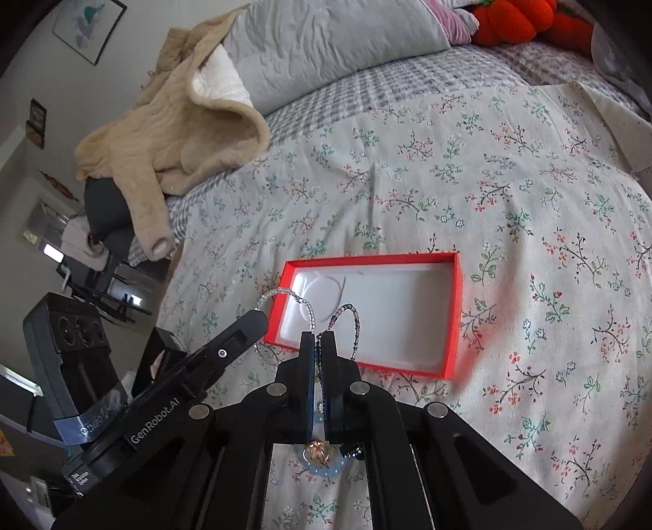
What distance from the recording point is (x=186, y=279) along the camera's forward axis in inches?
20.71

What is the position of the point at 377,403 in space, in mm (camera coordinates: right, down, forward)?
(19, 40, 71)

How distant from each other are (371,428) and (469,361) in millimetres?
166

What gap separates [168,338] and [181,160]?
0.73 metres

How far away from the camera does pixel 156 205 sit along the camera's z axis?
2.640 ft

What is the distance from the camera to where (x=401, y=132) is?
1.092 feet

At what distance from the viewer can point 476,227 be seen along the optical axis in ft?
0.73

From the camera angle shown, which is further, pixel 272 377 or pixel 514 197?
pixel 272 377

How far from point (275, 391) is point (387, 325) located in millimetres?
143

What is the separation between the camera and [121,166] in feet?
2.50

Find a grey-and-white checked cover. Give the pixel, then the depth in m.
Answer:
(407, 87), 0.346 m

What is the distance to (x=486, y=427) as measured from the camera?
14.4 cm

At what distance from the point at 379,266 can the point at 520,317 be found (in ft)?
0.46

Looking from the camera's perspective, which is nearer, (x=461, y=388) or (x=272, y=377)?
(x=461, y=388)

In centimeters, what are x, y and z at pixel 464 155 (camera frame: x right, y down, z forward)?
(20.7, -17.2, 28.4)

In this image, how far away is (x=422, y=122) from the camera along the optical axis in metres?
0.31

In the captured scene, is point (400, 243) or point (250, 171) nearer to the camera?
point (400, 243)

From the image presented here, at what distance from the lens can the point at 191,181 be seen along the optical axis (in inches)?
28.91
